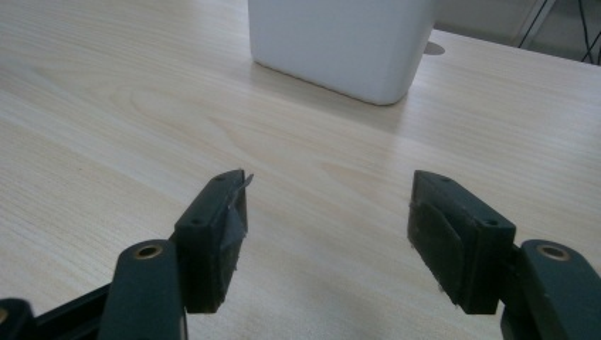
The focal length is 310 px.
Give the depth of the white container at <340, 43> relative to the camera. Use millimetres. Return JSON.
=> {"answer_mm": 226}
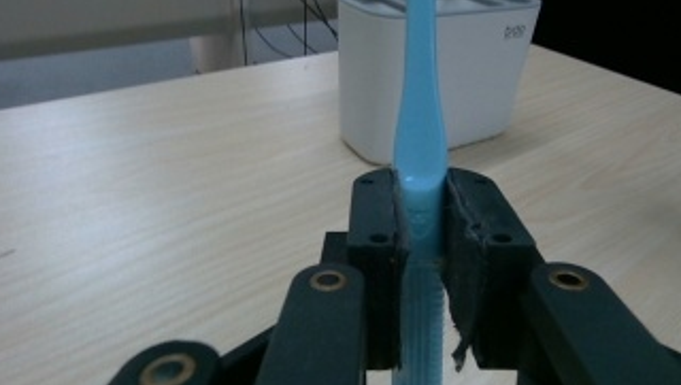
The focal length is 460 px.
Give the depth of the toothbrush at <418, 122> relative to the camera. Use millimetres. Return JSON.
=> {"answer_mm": 86}
